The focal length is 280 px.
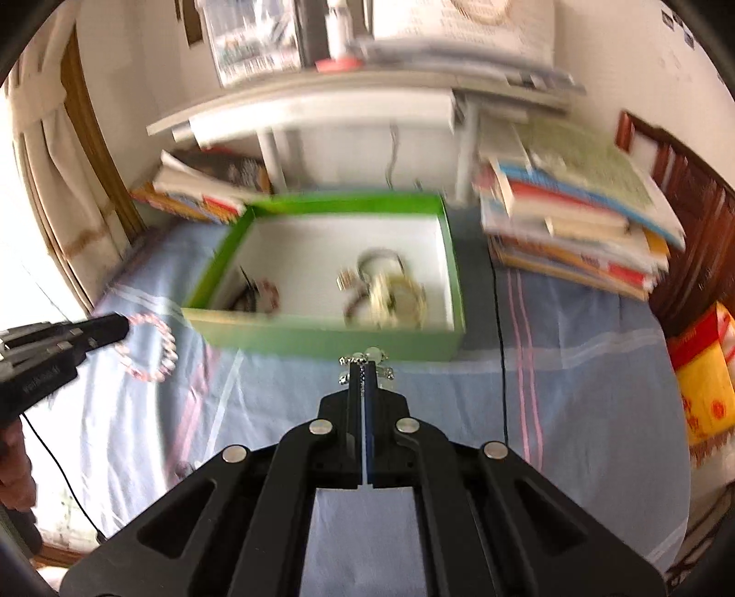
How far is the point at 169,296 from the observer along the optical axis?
0.358m

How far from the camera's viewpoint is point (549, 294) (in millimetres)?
302

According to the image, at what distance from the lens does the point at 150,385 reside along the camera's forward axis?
26.9 cm

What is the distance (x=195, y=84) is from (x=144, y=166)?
0.208 m

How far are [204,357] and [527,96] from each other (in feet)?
1.369

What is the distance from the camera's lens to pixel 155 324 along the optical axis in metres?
0.328

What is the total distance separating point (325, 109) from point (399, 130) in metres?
0.312

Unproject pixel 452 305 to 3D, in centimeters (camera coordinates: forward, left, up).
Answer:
(26.9, -8.7, -0.6)

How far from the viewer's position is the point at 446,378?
0.864 feet

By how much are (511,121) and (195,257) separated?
0.516 meters

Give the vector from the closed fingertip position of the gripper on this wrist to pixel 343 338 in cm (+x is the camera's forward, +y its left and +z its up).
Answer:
(11.5, 1.9, 0.2)

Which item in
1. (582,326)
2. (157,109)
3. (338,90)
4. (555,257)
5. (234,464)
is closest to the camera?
(234,464)

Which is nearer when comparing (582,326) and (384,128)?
(582,326)

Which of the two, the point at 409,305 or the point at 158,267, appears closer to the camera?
the point at 409,305

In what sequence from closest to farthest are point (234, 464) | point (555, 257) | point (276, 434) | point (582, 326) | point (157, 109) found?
1. point (234, 464)
2. point (276, 434)
3. point (582, 326)
4. point (555, 257)
5. point (157, 109)

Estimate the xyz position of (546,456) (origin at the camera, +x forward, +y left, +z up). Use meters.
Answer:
(0.195, -0.172, -0.149)

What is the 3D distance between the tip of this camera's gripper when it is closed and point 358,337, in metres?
0.111

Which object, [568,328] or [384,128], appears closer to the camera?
[568,328]

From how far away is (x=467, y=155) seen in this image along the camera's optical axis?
1.257 feet

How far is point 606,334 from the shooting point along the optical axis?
249 mm

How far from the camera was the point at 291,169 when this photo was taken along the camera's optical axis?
1.754 ft

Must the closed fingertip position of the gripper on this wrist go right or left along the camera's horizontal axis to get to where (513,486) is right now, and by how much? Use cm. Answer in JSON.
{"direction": "right", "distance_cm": 3.5}

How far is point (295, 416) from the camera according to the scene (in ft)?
0.819

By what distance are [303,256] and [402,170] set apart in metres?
0.274

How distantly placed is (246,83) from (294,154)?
0.245m

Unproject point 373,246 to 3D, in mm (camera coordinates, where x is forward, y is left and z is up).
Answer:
(389, -14, 72)

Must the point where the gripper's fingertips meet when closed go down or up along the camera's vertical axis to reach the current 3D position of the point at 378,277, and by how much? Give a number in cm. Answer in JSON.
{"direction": "up", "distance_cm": 5.9}
